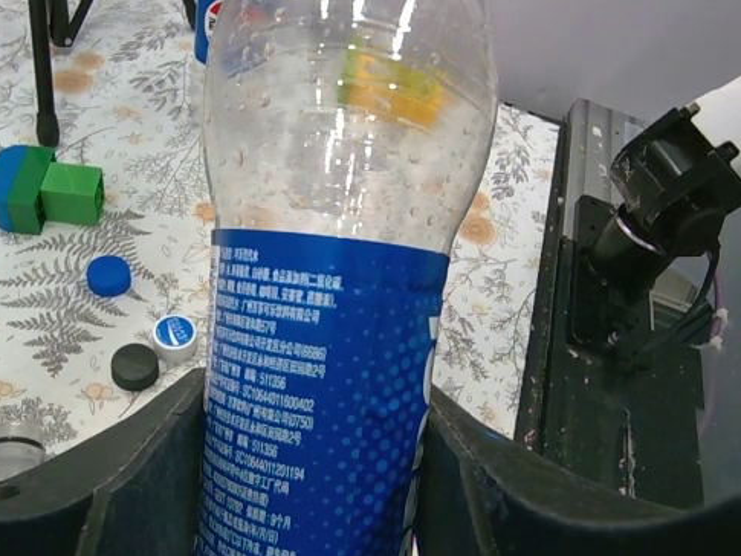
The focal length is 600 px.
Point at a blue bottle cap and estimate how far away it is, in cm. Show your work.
Location: (109, 274)
Edges: (87, 275), (130, 275)
Apparent span = 130 - 87 = 43 px
True span ≈ 2.9 cm
Distance from the camera = focal length * true span / apparent span = 600 * 2.9 / 43 = 40.5 cm
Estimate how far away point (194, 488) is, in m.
0.12
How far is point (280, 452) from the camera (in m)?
0.10
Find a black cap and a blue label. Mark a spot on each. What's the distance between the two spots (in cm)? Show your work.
Black cap: pixel (133, 362), depth ≈ 38.5 cm
Blue label: pixel (323, 320), depth ≈ 10.0 cm
Difference in the image plane ≈ 12.1 cm
Depth difference = 38.5 - 10.0 = 28.5 cm
Total distance = sqrt(difference in the image plane^2 + depth difference^2) = sqrt(12.1^2 + 28.5^2) = 31.0 cm
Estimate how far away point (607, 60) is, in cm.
68.5
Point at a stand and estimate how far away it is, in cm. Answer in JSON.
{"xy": [42, 0], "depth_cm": 45.3}
